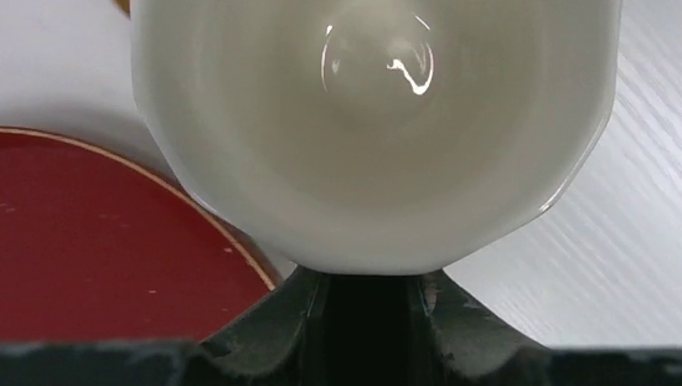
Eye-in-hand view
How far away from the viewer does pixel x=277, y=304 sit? 92 mm or so.
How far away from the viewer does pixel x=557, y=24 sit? 89 mm or so.
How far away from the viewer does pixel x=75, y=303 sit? 268 mm or so.
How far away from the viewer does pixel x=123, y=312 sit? 263 mm or so.
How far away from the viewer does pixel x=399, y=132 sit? 113 mm or so.
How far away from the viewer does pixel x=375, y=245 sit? 95 mm or so.
